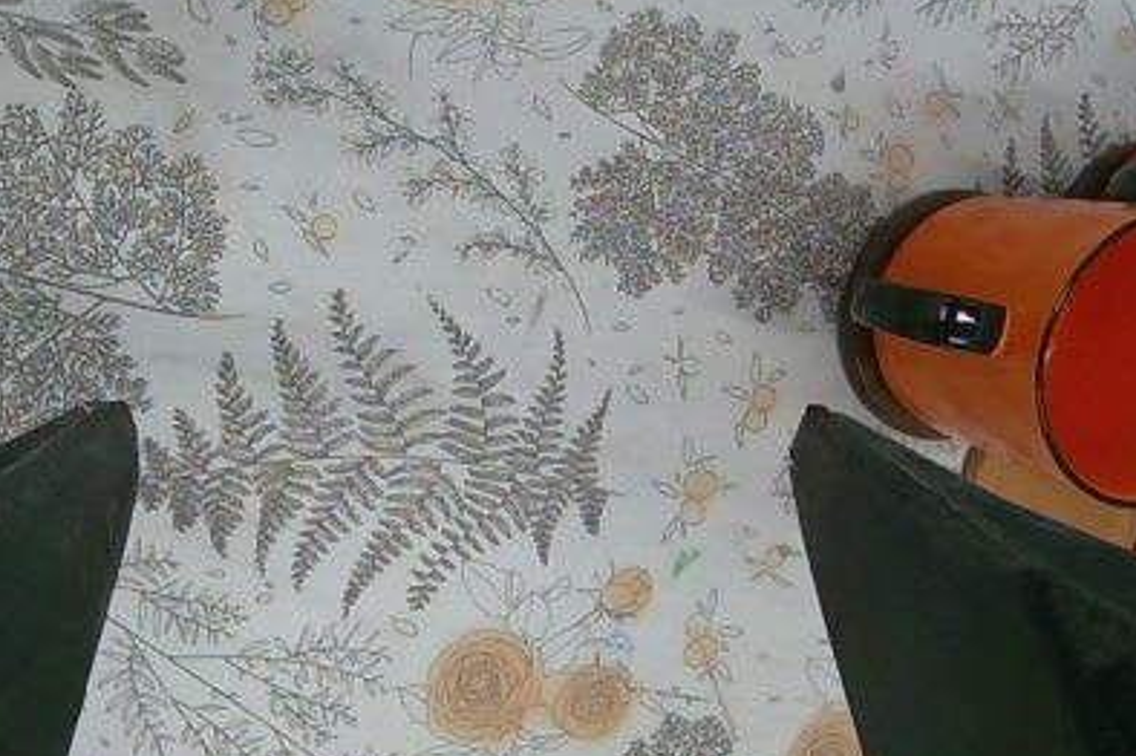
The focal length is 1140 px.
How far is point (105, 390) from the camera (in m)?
0.32
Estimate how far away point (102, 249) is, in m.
0.31
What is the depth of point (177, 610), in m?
0.34
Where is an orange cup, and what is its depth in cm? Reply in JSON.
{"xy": [1085, 339], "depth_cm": 39.1}
